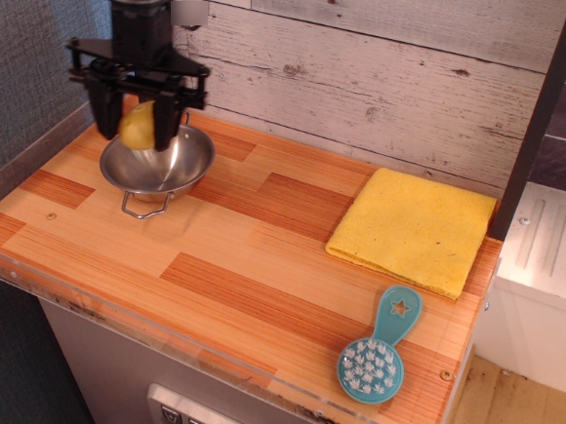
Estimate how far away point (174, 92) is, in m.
0.409
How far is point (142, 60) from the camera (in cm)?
40.0
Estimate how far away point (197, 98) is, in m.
0.417
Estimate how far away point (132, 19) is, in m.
0.383
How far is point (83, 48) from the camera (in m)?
0.410
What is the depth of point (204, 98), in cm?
42.0
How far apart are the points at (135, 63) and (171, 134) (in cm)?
5.6
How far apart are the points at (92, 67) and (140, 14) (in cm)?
6.1
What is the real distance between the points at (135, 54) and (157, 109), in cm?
4.0
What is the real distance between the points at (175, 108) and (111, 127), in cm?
6.1
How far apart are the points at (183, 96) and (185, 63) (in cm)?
2.3
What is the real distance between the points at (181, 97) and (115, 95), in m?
0.056
